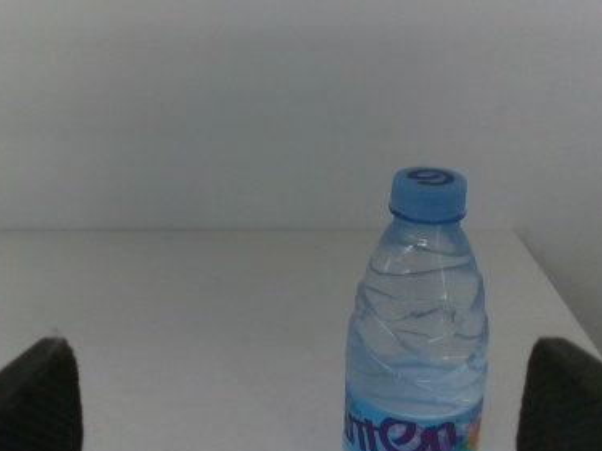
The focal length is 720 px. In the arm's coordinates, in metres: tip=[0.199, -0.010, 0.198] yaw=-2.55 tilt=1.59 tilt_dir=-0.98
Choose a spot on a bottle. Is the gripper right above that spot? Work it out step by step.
Bottle: pixel (418, 321)
Going straight down, the gripper lands: below the picture
Error right in the picture: about 0.058 m
Error up in the picture: about 0.173 m
Picture right, in the arm's axes = (cos(yaw), sin(yaw)) = (cos(-2.55), sin(-2.55)) = (-0.830, -0.558)
Picture up, in the arm's axes = (-sin(yaw), cos(yaw)) = (0.558, -0.830)
Move = error right * picture right + error up * picture up = 0.058 * (-0.830, -0.558) + 0.173 * (0.558, -0.830) = (0.048, -0.176) m
Goal = tip + move = (0.199, -0.010) + (0.048, -0.176) = (0.247, -0.186) m
Length of the move = sqrt(0.048^2 + (-0.176)^2) = 0.182 m
Lined up (within 0.02 m)? 0.182 >= 0.02, so no
